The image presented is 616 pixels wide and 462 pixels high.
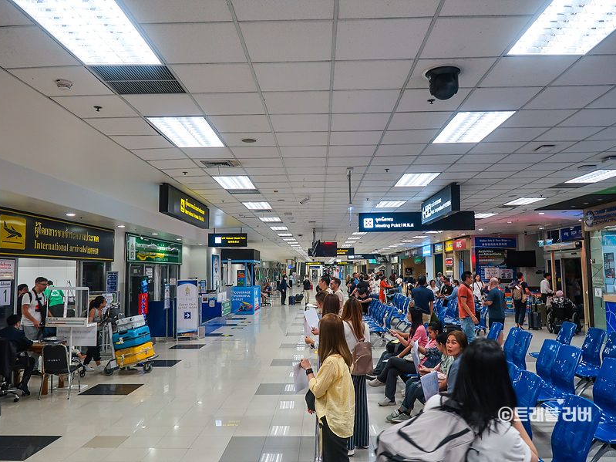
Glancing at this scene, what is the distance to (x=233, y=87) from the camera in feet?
12.6

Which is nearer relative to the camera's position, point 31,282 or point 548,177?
point 548,177

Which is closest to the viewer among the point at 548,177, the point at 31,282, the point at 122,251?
the point at 548,177

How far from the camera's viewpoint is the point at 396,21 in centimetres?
282

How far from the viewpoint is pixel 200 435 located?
4540 millimetres

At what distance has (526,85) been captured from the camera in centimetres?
386

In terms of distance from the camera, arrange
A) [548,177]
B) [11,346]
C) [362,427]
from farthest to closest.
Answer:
[548,177] → [11,346] → [362,427]

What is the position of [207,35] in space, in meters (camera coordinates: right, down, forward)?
(-0.70, -1.37, 2.98)

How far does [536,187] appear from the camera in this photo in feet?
28.6

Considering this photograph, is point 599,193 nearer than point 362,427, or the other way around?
point 362,427

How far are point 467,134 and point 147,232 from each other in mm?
9163

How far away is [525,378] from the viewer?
338cm

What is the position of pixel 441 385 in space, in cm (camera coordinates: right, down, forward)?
(116, 134, 371)

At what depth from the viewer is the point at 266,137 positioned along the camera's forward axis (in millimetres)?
5293

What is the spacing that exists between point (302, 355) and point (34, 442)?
5092 mm

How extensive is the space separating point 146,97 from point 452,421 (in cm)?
381

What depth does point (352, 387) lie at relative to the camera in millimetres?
2970

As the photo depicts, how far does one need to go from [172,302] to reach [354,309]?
825 cm

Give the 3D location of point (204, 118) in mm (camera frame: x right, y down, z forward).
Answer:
(-1117, -1218, 4625)

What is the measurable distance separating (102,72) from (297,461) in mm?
3721

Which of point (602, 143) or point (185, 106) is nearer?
point (185, 106)

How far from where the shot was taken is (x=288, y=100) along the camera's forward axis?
413 cm

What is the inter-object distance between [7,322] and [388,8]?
7079mm
